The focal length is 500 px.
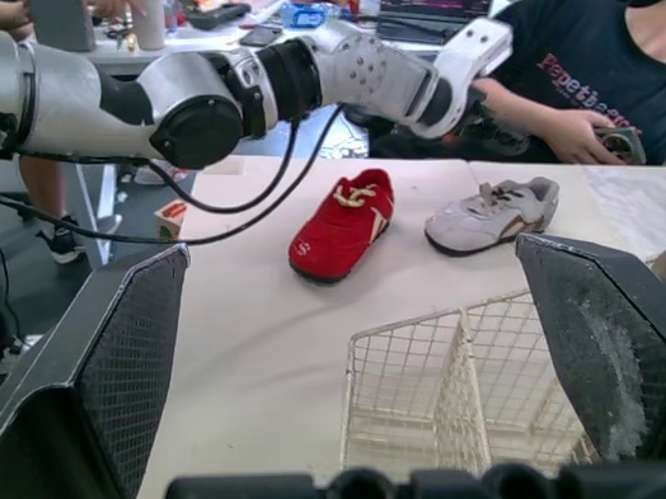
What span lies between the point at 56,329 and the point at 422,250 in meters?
0.517

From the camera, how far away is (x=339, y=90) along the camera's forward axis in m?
0.400

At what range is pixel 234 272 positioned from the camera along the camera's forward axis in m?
0.511

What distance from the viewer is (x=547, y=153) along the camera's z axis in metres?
0.920

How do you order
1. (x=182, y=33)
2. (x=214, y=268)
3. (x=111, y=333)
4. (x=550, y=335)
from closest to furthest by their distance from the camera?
(x=111, y=333) < (x=550, y=335) < (x=214, y=268) < (x=182, y=33)

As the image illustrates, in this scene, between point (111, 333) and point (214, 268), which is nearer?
point (111, 333)

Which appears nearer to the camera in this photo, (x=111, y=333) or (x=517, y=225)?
(x=111, y=333)

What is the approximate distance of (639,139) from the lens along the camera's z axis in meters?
0.914

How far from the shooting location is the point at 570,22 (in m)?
0.908

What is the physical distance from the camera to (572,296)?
8.4 cm

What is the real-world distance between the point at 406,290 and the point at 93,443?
45.9 cm

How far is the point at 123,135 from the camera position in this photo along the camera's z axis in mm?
320

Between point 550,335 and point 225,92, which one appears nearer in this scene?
point 550,335

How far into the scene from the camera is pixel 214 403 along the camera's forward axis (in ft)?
1.284

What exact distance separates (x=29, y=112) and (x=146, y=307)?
0.861 ft

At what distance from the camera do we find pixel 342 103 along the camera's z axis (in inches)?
16.62

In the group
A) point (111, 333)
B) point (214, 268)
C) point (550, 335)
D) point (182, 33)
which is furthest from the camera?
point (182, 33)

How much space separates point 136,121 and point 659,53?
3.067ft

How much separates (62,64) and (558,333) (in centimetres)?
31.4

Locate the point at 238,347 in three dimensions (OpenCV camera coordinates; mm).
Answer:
(-84, 86, 436)

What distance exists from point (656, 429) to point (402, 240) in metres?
0.513

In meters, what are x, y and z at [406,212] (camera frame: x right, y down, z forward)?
(0.090, -0.046, 0.621)

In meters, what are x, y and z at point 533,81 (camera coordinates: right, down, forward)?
(0.389, -0.327, 0.959)
